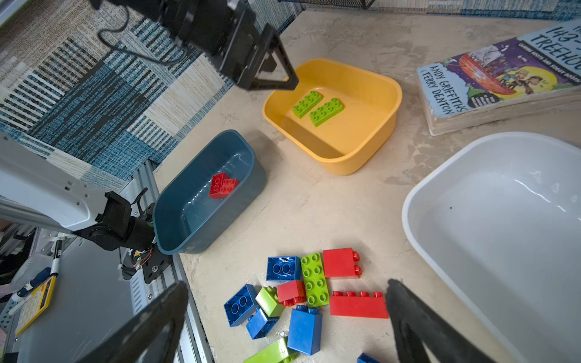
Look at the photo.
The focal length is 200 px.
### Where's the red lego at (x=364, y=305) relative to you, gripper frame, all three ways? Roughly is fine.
right: 90 millimeters; down: 144 millimeters; forward: 92 millimeters

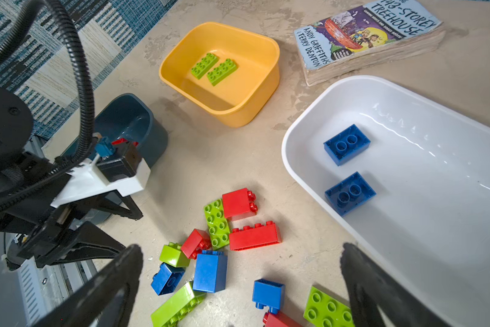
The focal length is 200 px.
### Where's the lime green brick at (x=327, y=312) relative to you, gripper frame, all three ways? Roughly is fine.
right: 95 millimeters; down: 173 millimeters; forward: 64 millimeters

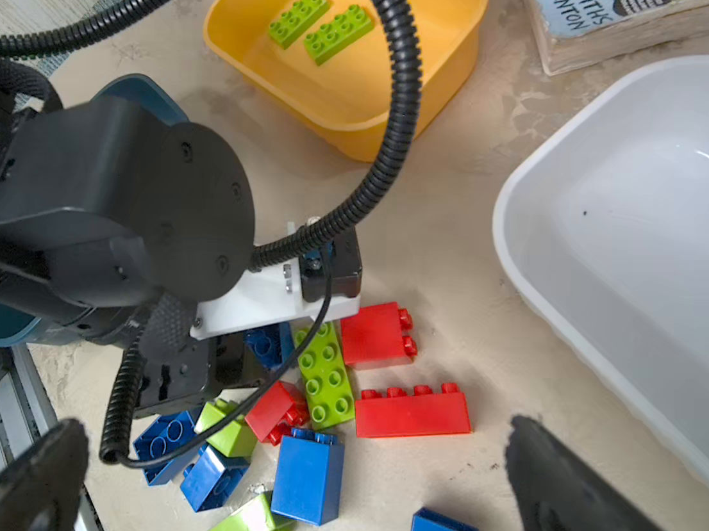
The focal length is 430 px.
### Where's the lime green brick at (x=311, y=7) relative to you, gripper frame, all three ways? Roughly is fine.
right: 10 millimeters; up: 59 millimeters; forward: 441 millimeters

